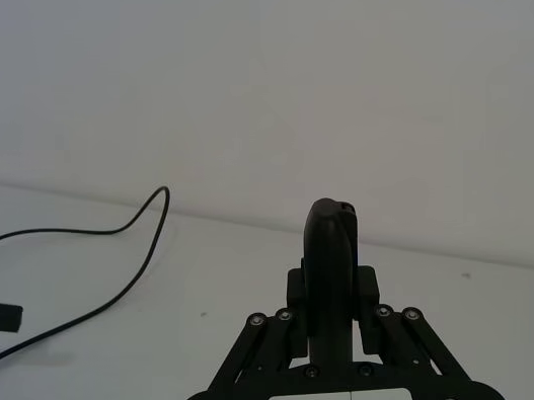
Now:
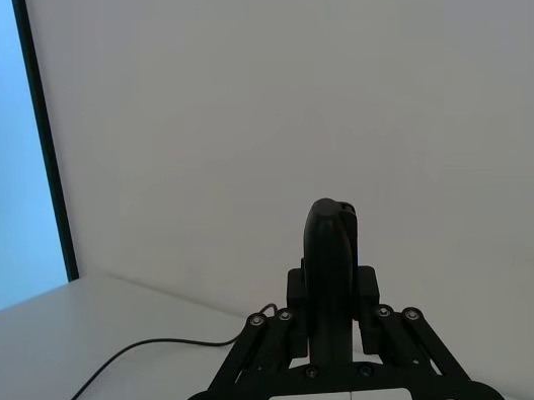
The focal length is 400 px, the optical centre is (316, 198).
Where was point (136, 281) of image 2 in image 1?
[7, 181]
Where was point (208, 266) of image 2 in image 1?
[93, 155]
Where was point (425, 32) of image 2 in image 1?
out of view
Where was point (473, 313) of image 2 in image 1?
[370, 176]
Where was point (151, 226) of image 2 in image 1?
[16, 112]
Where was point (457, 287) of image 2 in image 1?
[355, 150]
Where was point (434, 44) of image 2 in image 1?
out of view
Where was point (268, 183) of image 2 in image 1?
[153, 50]
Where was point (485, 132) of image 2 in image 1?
out of view
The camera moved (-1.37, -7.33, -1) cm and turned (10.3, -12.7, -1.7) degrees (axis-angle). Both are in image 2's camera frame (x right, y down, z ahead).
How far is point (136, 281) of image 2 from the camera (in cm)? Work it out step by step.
Same point in image 1: (7, 181)
Lens distortion: small
Without the rotation = (7, 181) rotated by (-10.3, 12.7, 1.7) degrees = (128, 244)
Shift in y = 244 − 281 = -37 px
Pixels from centre = 244 − 198 = 46 px
Depth = (focal length × move down − pixels from centre × move ahead) ÷ shift = (400 × (-7.33) − 46 × (-1)) ÷ (-37) = (-2932 − (-46)) ÷ (-37) = -2886 ÷ (-37) = 78.0 cm
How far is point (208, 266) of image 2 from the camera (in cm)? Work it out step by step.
Same point in image 1: (93, 155)
Lens distortion: small
Without the rotation = (93, 155) rotated by (-10.3, 12.7, 1.7) degrees = (199, 223)
Shift in y = 223 − 266 = -43 px
Pixels from centre = 223 − 198 = 25 px
Depth = (focal length × move down − pixels from centre × move ahead) ÷ shift = (400 × (-7.33) − 25 × (-1)) ÷ (-43) = (-2932 − (-25)) ÷ (-43) = -2907 ÷ (-43) = 67.6 cm
